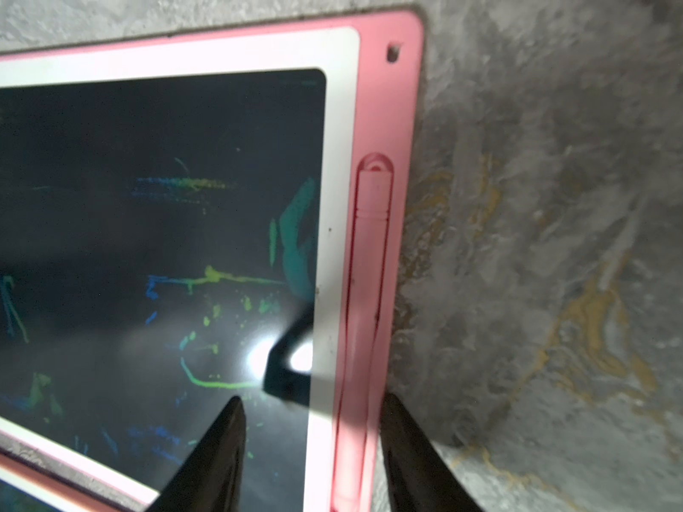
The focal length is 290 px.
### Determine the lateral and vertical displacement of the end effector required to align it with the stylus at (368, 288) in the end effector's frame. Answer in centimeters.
right by 2 cm; up by 4 cm

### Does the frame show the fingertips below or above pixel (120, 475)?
above

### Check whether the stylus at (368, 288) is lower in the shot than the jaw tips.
no

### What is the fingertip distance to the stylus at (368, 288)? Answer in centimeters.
roughly 4 cm

